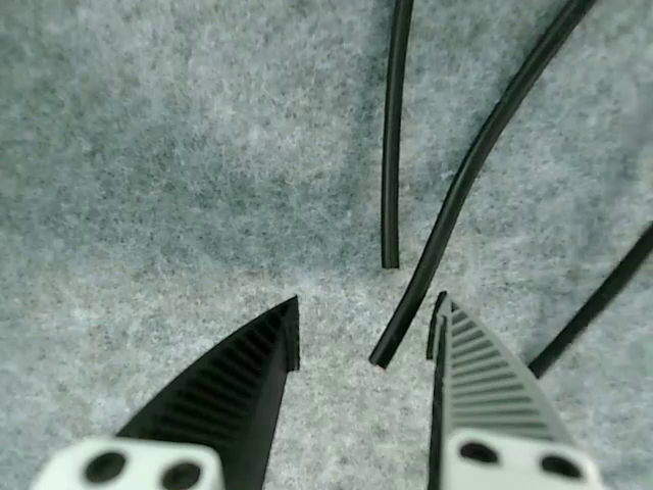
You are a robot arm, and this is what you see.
Input: From point x=422, y=146, how far is the grey carpet at x=174, y=153, in centimetres?
Output: 6.8 centimeters
Input: Give me the depth of point x=110, y=200. Measure in centimetres.
Output: 13.3 centimeters
Input: Along the optical axis, what's the offset from point x=517, y=396 to point x=142, y=35, in centimetres?
Output: 3.1 centimeters
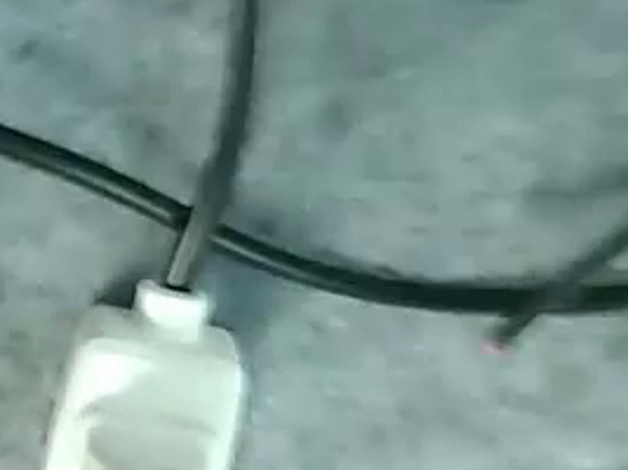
Input: From point x=323, y=301, how far is the plug at x=144, y=426, in centimetres?
Output: 4.0 centimeters
Input: Give me the depth of point x=137, y=97. Measure in centimetres.
Output: 17.2 centimeters
